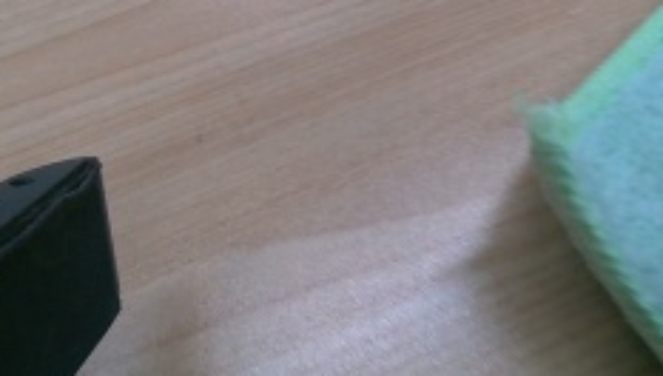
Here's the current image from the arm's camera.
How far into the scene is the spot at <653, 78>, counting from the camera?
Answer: 0.131 meters
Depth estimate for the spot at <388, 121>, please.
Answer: 0.131 meters
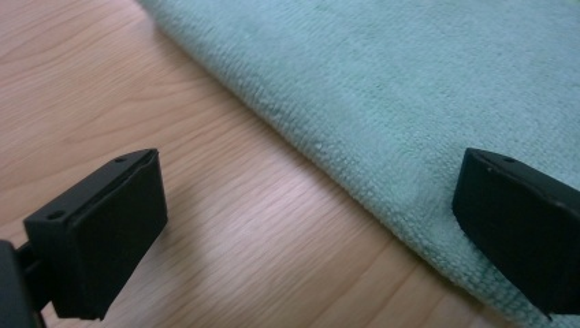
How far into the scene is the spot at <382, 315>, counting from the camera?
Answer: 0.087 meters
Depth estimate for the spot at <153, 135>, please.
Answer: 0.111 meters
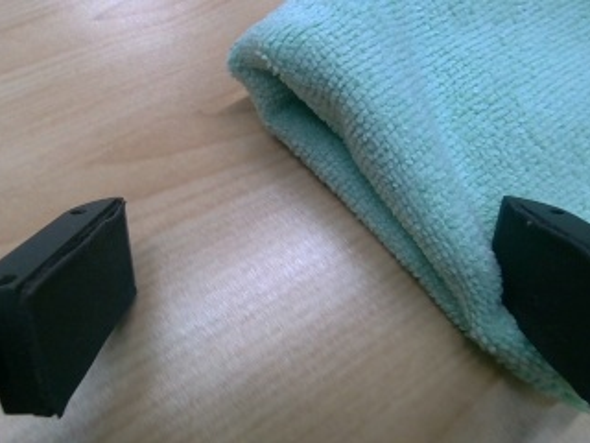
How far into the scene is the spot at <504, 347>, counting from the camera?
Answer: 0.084 meters
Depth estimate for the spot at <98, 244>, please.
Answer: 0.074 meters
